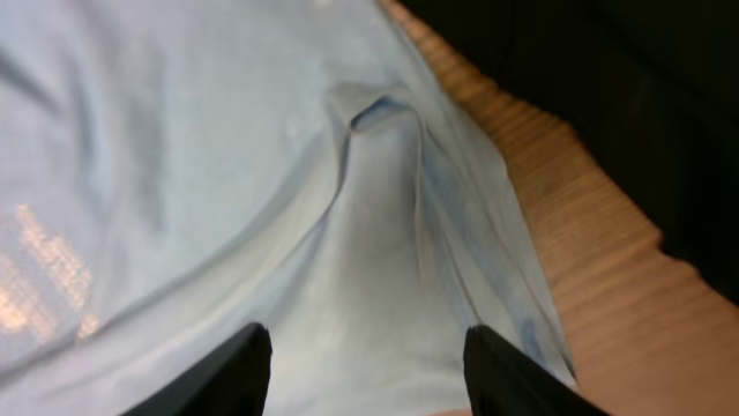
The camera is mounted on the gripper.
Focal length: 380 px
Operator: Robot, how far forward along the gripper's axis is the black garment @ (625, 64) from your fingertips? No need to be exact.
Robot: It's 8 centimetres.
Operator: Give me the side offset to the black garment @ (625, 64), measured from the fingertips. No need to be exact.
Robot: 10 centimetres to the right to line up with the black garment @ (625, 64).
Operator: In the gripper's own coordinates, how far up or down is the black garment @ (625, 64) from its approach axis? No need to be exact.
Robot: 6 centimetres up relative to the gripper axis.
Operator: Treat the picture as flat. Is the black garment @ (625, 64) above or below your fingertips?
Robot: In the picture, the black garment @ (625, 64) is above the fingertips.
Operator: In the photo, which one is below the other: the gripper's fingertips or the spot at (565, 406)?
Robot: The spot at (565, 406) appears below the gripper's fingertips in the photo.
